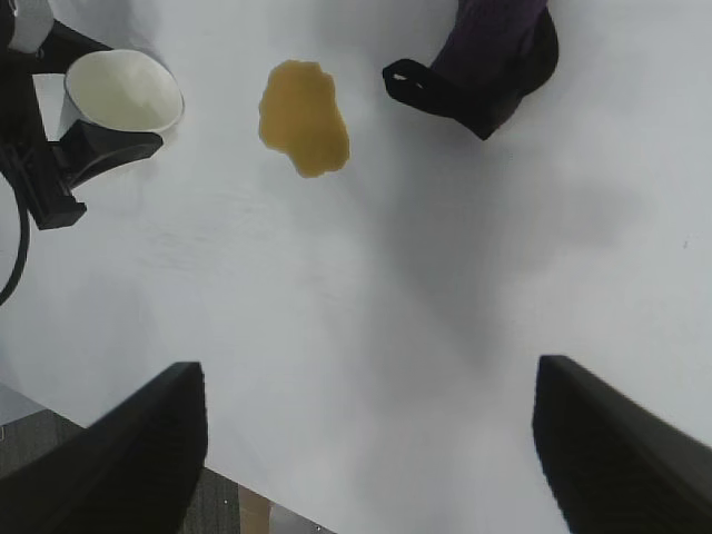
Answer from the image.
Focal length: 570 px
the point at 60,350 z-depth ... 518mm
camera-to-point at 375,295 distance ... 334mm
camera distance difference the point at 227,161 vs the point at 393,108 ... 70mm
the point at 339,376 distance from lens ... 353mm
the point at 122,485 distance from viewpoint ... 84mm
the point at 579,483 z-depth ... 101mm
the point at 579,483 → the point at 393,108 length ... 245mm
